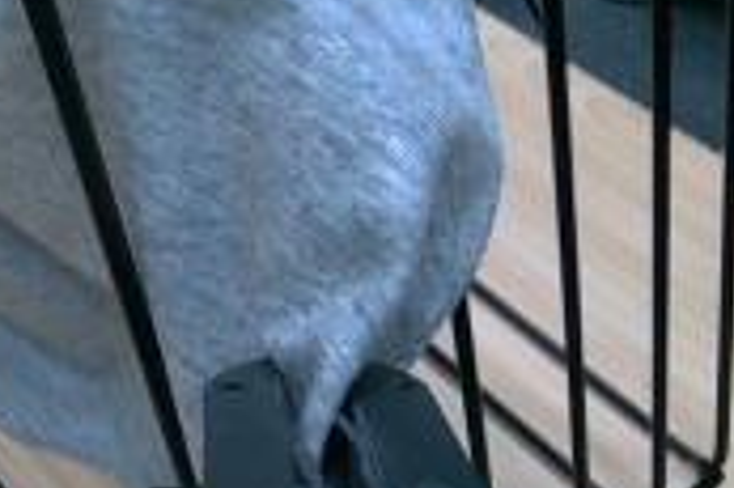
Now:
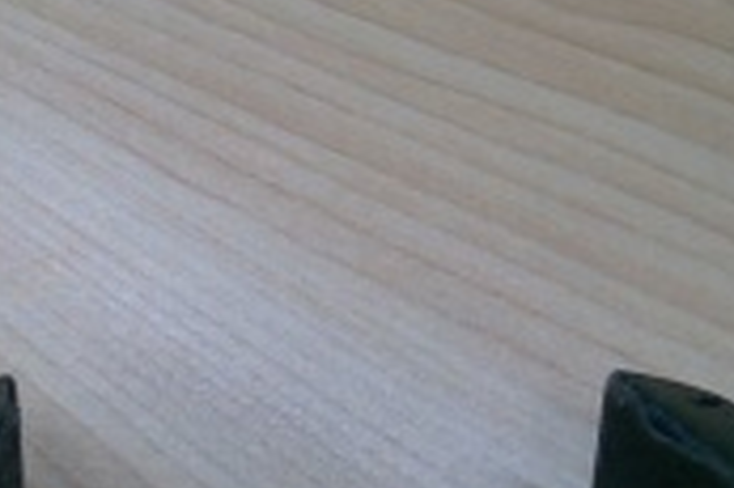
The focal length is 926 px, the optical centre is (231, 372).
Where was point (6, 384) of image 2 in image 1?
on the gripper
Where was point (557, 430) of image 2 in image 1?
out of view
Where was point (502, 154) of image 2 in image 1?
out of view
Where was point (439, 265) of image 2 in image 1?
out of view
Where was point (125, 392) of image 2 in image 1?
out of view
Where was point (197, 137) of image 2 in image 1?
out of view
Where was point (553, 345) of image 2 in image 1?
out of view
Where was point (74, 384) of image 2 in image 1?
out of view
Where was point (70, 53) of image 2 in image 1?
out of view
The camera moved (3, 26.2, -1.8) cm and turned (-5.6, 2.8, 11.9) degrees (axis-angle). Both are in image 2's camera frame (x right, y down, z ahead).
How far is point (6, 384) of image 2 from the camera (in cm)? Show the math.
Match in image 1: it moves with the camera, so can't triangulate
Estimated depth ≈ 9.0 cm
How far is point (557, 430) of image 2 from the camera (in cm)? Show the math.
Match in image 1: out of view, so can't triangulate
Estimated depth ≈ 11.4 cm
